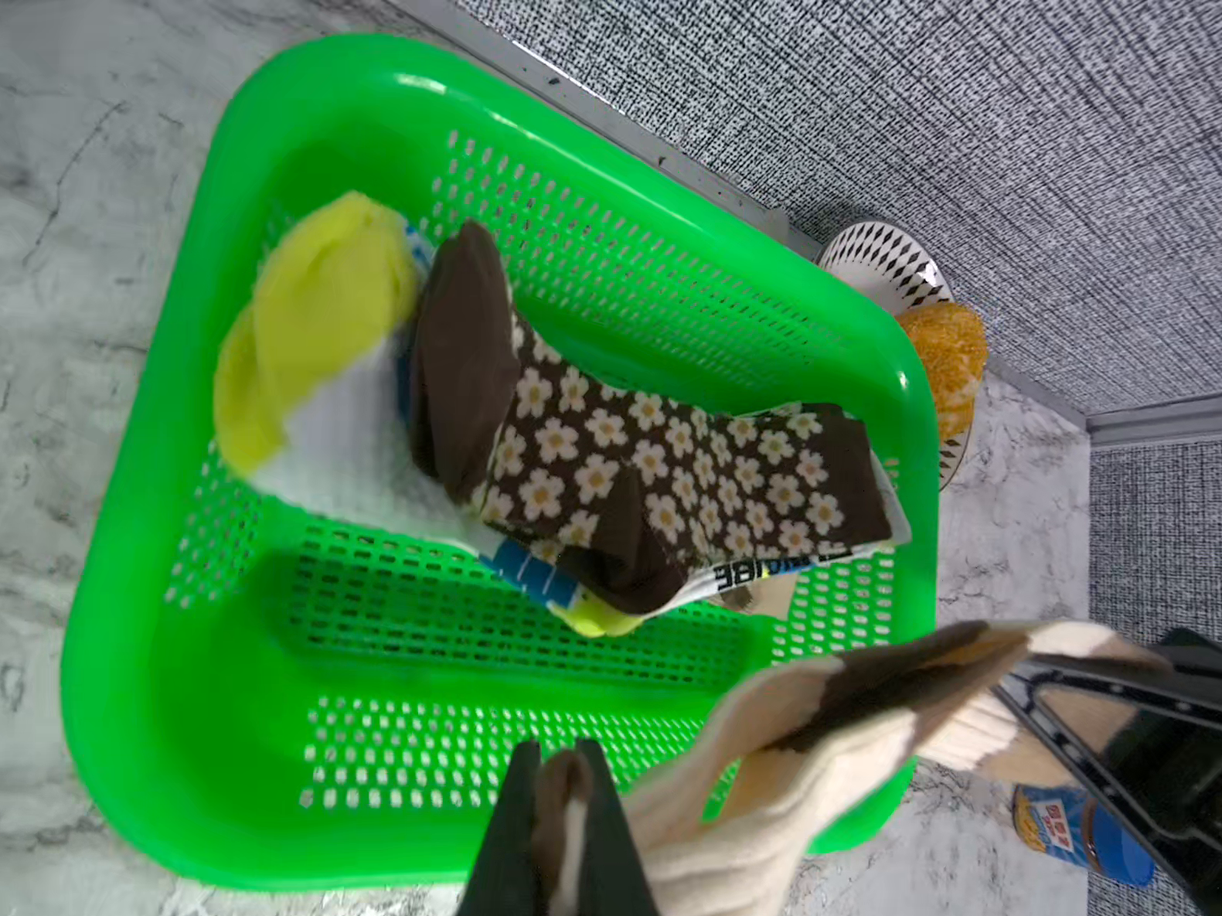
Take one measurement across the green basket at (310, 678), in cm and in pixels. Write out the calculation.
True span ≈ 26.5 cm
Edge pixels: (422, 881), (640, 162)
Span in pixels = √((640 - 422)² + (881 - 162)²) = 751 px
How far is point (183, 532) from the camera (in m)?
0.153
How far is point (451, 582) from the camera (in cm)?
26.6
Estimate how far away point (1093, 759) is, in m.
0.178
